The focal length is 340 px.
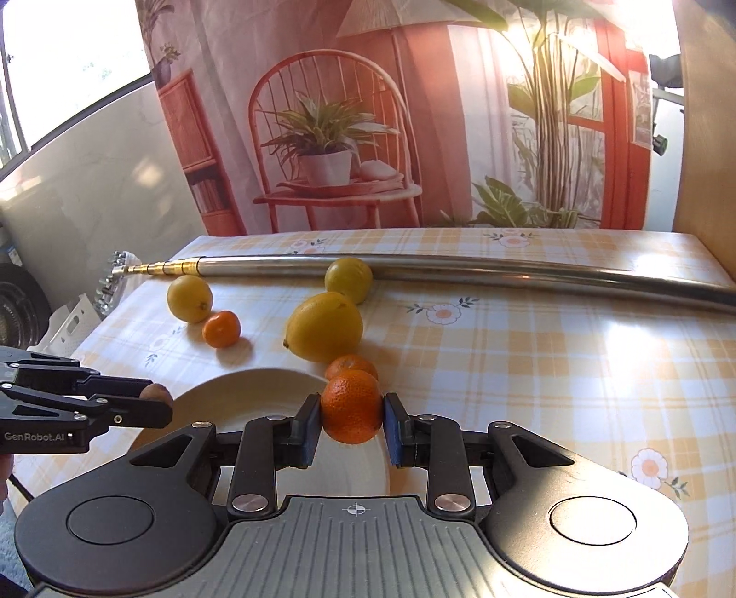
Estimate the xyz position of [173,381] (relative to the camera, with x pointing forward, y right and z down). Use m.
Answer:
(0.312, -0.181, 0.061)

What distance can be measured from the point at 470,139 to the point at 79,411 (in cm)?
71.5

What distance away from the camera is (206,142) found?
0.827m

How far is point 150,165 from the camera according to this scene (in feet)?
3.468

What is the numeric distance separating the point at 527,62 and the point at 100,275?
1617 mm

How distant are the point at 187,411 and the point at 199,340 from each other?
12.8 cm

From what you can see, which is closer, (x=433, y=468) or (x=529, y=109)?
(x=433, y=468)

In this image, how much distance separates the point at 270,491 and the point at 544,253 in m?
0.390

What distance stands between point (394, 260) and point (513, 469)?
29.6 cm

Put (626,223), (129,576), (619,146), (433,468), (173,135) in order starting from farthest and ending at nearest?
(173,135), (626,223), (619,146), (433,468), (129,576)

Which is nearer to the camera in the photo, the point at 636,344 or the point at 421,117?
the point at 636,344

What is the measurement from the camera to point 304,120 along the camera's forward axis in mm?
691

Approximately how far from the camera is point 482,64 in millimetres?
468

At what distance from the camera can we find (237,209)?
37.23 inches

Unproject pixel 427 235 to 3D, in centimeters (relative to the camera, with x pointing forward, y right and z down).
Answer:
(43.9, 10.0, -11.3)

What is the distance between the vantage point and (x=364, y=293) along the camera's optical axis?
327mm

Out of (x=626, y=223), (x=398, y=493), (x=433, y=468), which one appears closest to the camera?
(x=433, y=468)

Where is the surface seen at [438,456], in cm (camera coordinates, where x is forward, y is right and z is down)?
(7.6, 2.0, 3.2)

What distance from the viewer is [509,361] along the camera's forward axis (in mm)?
245

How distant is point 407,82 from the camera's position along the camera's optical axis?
55.2 centimetres

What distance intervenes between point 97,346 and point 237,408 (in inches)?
12.74

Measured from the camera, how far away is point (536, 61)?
0.415 m

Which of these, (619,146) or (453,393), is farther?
(619,146)
